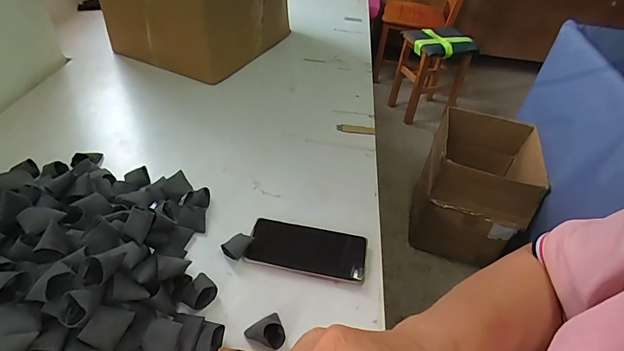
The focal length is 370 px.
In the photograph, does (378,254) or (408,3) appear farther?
(408,3)

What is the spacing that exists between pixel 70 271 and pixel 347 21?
1010mm

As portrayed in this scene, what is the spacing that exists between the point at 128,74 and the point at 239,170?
0.422 metres

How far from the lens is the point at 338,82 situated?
867 millimetres

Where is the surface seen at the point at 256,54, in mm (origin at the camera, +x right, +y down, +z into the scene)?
(-138, -303, 932)

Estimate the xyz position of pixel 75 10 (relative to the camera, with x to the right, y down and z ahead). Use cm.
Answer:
(-67.6, -47.1, 106.7)

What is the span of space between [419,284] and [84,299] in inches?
48.58

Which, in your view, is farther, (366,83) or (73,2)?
(73,2)

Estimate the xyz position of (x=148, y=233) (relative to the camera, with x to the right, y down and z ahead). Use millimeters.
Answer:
(-195, 70, 446)

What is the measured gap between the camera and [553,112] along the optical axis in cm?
126.2

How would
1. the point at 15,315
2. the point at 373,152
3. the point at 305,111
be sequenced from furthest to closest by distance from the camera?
the point at 305,111 → the point at 373,152 → the point at 15,315

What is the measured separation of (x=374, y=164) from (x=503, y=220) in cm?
81.4

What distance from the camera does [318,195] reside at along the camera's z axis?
590 mm

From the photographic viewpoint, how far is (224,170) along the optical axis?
0.648 meters

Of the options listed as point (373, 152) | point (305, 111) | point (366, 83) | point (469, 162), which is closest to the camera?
point (373, 152)

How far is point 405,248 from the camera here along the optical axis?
1514 mm

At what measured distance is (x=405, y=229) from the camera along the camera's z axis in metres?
1.596

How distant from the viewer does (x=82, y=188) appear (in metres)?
0.503

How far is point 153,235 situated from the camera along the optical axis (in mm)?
450

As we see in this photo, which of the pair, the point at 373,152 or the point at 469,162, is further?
the point at 469,162

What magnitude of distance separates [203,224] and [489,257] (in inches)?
45.76

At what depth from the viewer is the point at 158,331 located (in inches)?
15.15

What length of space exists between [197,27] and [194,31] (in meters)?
0.011
